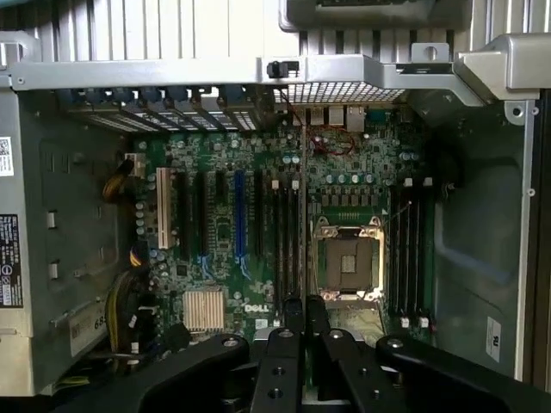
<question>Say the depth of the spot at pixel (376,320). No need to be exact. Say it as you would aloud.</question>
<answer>fifteen inches</answer>
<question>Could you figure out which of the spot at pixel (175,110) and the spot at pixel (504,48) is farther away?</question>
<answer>the spot at pixel (175,110)</answer>
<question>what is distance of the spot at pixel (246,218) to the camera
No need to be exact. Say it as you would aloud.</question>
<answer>fifteen inches</answer>
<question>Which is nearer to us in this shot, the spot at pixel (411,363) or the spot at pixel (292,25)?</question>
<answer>the spot at pixel (411,363)</answer>
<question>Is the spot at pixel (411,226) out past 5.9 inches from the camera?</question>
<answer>yes</answer>
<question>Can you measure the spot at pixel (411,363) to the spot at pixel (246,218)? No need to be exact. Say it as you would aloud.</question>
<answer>eleven inches</answer>
